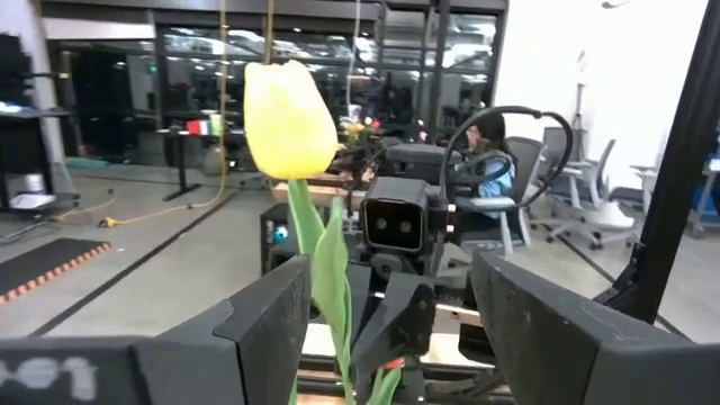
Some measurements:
Compare the depth of the yellow tulip located at (290, 131) and the smooth green leaf located at (306, 217). Which is farther? Tell me briefly. The smooth green leaf is more distant.
How wide is the yellow tulip located at (290, 131), for grasping purposes in cm? Tell me briefly. 3.2 cm or so.
Quick check: how far is the smooth green leaf located at (306, 217) from the yellow tulip located at (290, 131) in cm? Tell me briefly. Looks like 4.5 cm.
